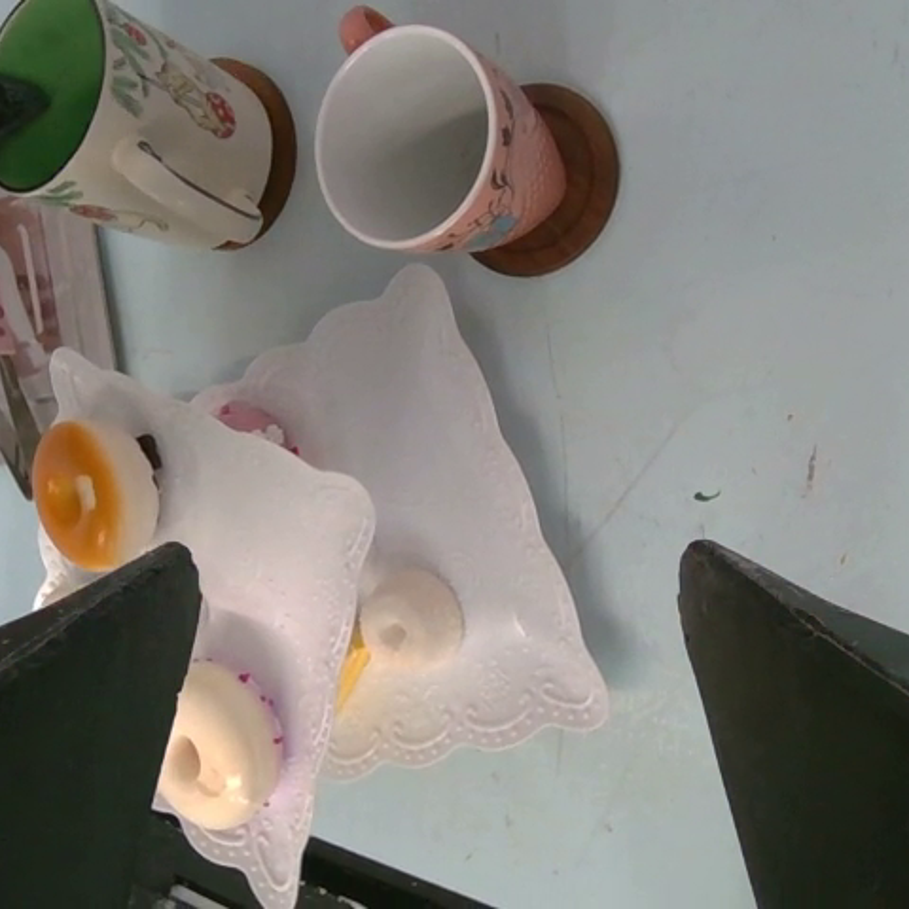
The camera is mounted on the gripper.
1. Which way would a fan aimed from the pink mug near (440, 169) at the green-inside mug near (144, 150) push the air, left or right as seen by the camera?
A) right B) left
B)
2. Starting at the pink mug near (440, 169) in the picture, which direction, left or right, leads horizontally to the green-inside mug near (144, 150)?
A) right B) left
B)
